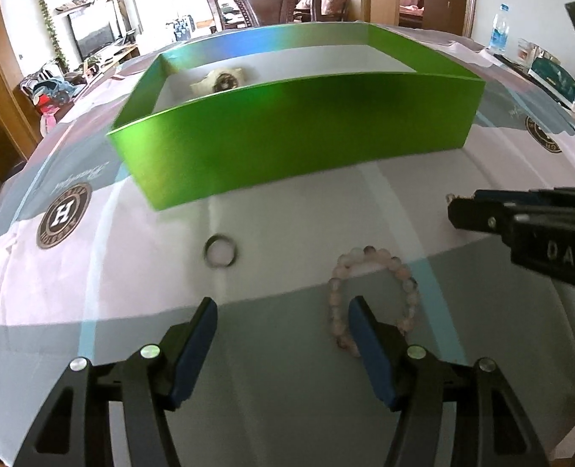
Please tell me the depth of the patterned cloth-covered table located at (69,288) as seen from the camera. In cm, please. A rough figure will do. Number only.
Answer:
14
Estimate how far from the lens the glossy green cardboard box located at (298,136) is. In cm, please. A rough figure will do. Number only.
Answer:
15
From where the camera is, is the surface at (455,371) the more distant one compared to the surface at (163,158)?
Answer:
no
At what distance from the camera does the surface at (468,375) appear in cm? A rough figure will do. Number only.
Answer:
6
